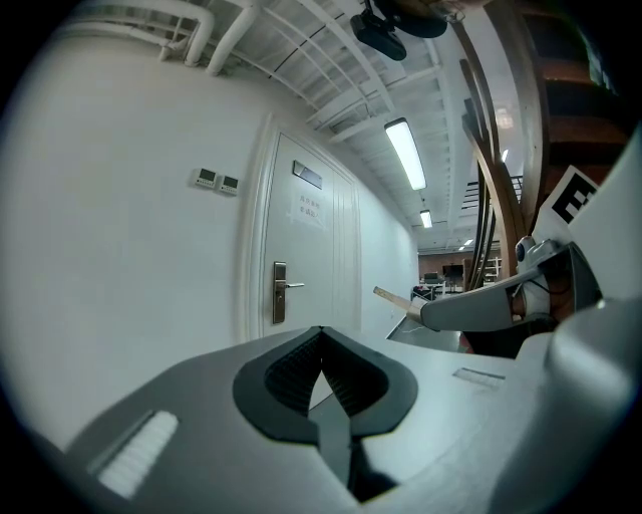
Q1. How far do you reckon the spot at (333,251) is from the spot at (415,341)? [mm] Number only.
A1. 2019

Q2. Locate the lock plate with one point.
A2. (279,292)

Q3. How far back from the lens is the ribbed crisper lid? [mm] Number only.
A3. not visible

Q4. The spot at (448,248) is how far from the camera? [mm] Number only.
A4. 3634

